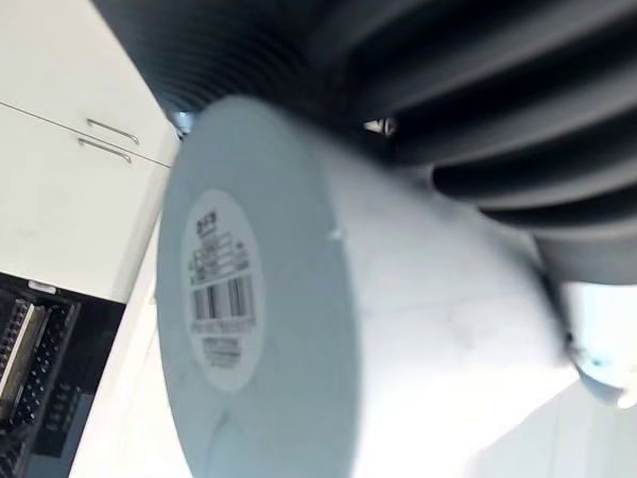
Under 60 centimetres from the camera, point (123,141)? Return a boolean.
false
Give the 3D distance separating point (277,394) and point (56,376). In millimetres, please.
1065
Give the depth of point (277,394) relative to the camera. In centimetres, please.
6.0
